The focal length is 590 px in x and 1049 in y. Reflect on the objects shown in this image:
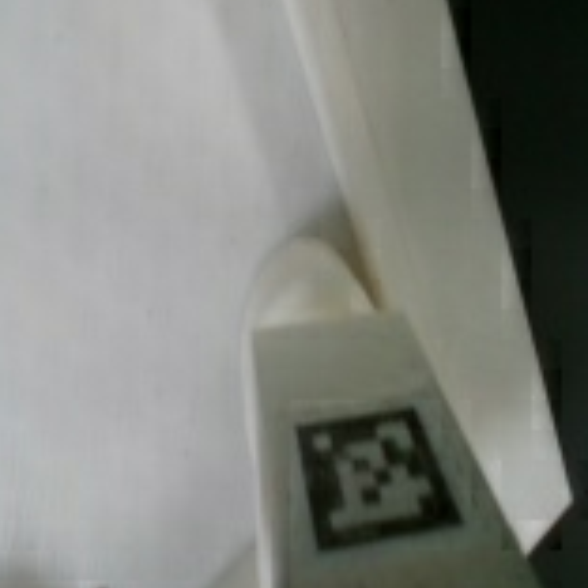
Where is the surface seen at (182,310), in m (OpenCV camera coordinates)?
(-0.027, 0.002, 0.147)

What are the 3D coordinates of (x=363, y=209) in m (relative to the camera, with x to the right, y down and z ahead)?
(0.015, -0.010, 0.123)

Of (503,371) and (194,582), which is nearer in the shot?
(503,371)

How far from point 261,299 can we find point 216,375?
0.02 metres

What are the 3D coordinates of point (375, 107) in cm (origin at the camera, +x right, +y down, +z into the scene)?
(1.6, -2.1, 12.1)

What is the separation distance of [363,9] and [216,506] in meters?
0.08

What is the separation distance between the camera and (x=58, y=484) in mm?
148

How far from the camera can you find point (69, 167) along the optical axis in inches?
5.52

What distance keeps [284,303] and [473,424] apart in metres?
0.04

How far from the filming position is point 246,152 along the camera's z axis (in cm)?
14.4

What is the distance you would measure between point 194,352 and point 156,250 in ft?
0.05

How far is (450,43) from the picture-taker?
12.1 cm

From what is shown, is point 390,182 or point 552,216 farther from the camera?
point 552,216

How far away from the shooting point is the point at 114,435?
14.9cm

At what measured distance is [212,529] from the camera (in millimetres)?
154

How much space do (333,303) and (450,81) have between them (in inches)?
1.43

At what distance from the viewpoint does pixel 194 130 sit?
0.466 feet

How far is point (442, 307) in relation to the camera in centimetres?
12.7

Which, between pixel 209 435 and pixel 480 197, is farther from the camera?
pixel 209 435

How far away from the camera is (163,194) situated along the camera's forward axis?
0.14 meters

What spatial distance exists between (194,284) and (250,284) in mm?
14
